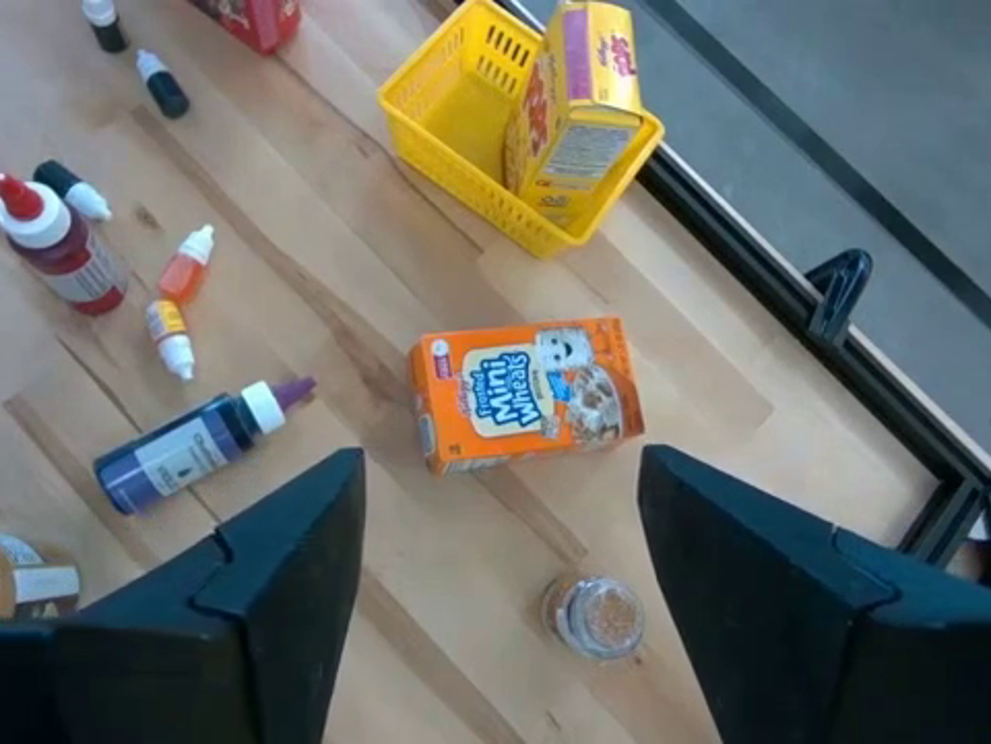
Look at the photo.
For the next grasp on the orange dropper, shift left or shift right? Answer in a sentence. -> The orange dropper lies to the gripper's left.
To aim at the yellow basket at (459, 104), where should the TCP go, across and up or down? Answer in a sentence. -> Centering the claw on the yellow basket means moving it 9 mm to the left and 62 mm up.
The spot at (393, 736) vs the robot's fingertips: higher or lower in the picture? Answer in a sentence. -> The spot at (393, 736) is lower in the picture.
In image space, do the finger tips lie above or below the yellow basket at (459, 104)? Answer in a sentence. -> The finger tips appear below the yellow basket at (459, 104) in the picture.
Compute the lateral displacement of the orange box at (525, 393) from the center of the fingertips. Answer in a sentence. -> Lining my fingers up with the orange box at (525, 393) takes a sideways move of 28 mm to the right.
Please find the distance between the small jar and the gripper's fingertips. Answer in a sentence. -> The gap between the jaw tips and the small jar is about 255 mm.
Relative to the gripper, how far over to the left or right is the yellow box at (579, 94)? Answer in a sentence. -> Taken left-right from the claw, the yellow box at (579, 94) is located 51 mm to the right.
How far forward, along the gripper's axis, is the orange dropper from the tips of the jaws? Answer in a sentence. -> Projected onto the approach axis, the distance from the fingertips to the orange dropper comes to 291 mm.
